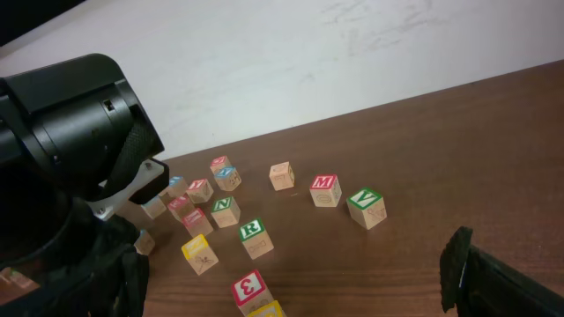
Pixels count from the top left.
the block at (367,208) left-right relation to gripper: right
the cube at (326,192) horizontal side vs hand: right
